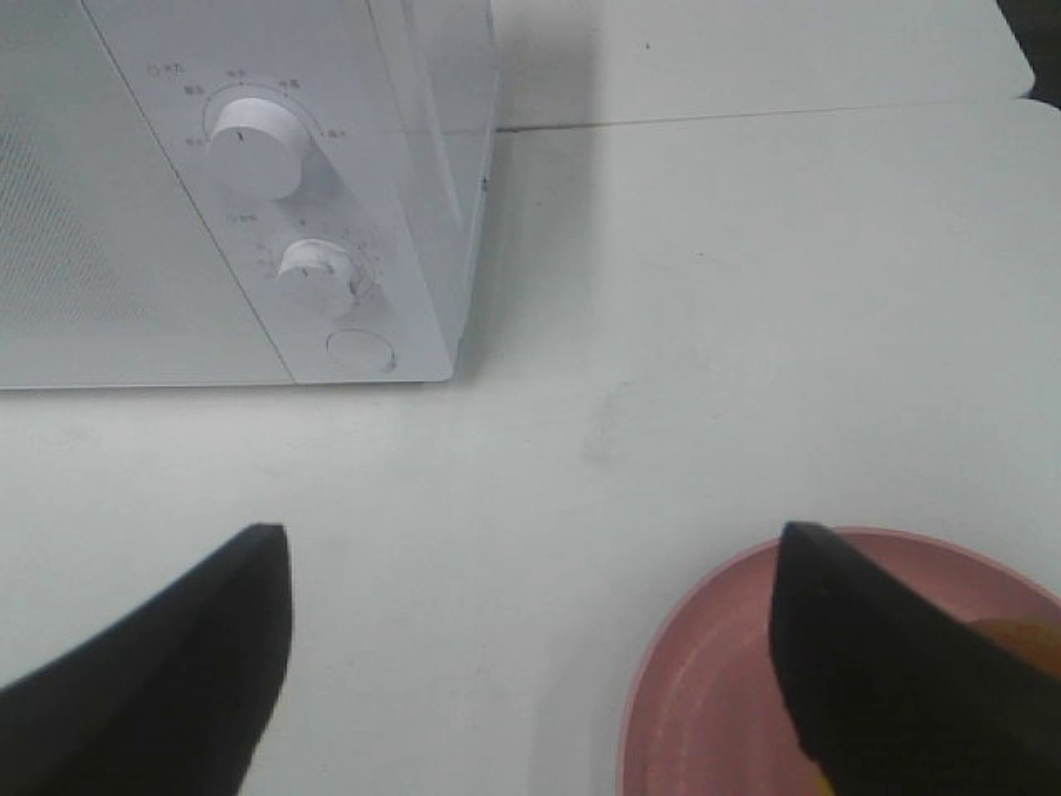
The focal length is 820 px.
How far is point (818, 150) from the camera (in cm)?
58.8
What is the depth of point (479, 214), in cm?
53.7
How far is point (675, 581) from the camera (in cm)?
39.5
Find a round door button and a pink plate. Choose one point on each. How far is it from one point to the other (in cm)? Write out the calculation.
Round door button: pixel (259, 141), depth ~ 31.8 cm
Pink plate: pixel (708, 730), depth ~ 34.8 cm
Difference in the image plane ~ 29.7 cm
Depth difference = 34.8 - 31.8 = 3.0 cm
Distance = sqrt(difference in the image plane**2 + depth difference**2) = sqrt(29.7**2 + 3.0**2) = 29.9 cm
